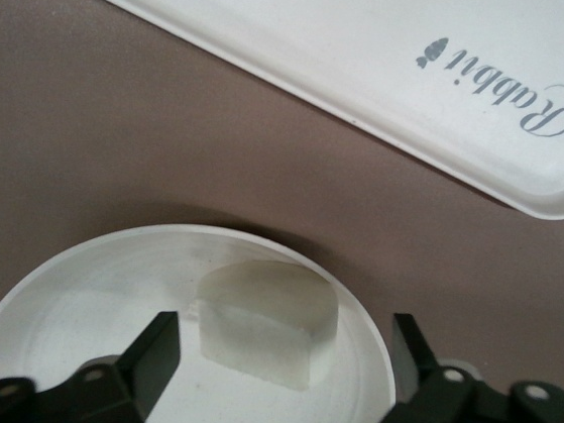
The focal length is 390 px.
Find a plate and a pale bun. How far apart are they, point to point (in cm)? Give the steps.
Plate: at (94, 327), depth ~ 18.5 cm
Pale bun: at (269, 321), depth ~ 15.4 cm
Offset in the image plane ~ 8.8 cm
Depth offset = 18.5 - 15.4 = 3.1 cm
Distance = sqrt(offset in the image plane**2 + depth offset**2) = sqrt(8.8**2 + 3.1**2) = 9.3 cm
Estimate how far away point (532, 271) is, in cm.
20.8
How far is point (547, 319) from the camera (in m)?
0.217
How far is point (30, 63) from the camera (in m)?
0.160
